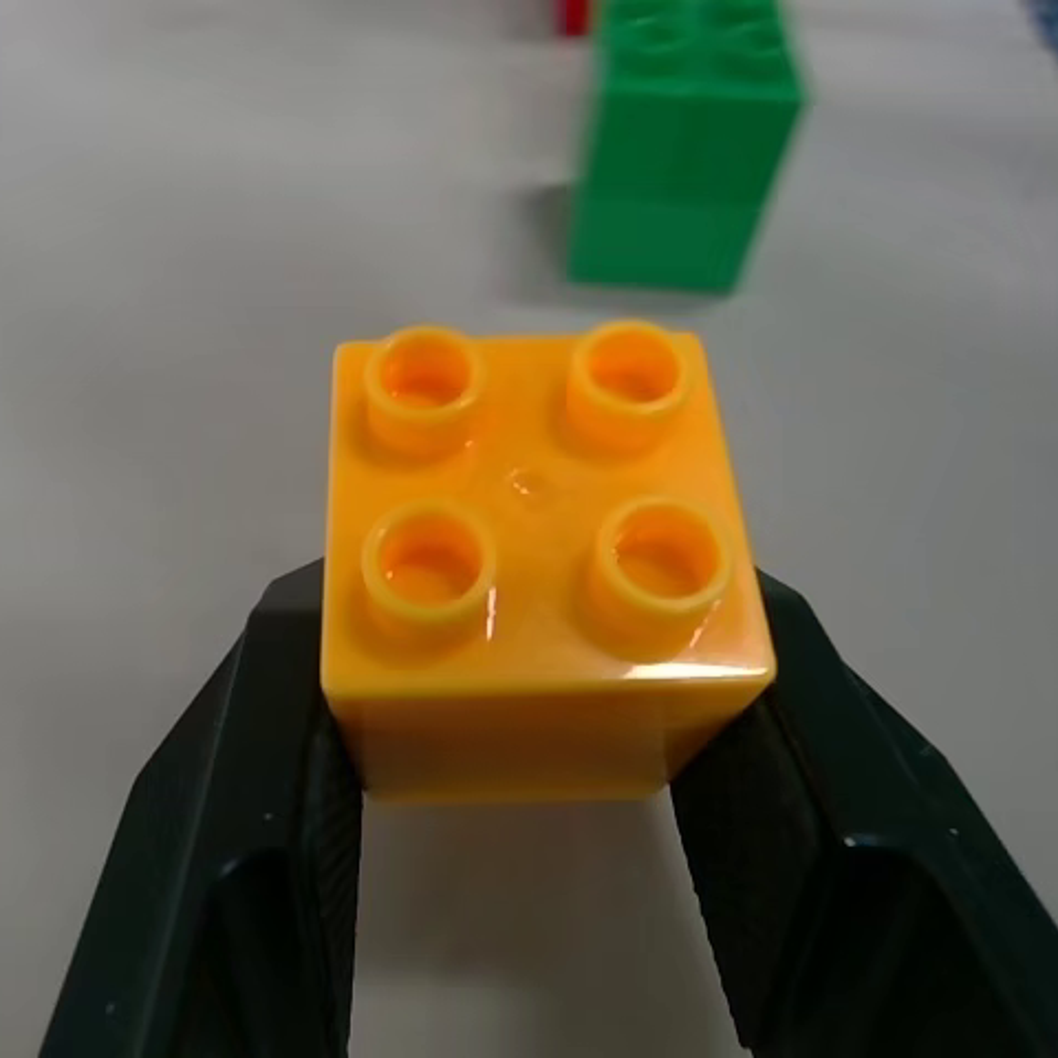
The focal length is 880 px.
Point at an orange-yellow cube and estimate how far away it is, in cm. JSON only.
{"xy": [545, 629], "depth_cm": 6.7}
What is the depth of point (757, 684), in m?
0.07
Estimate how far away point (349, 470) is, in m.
0.07
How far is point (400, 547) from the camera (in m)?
0.07
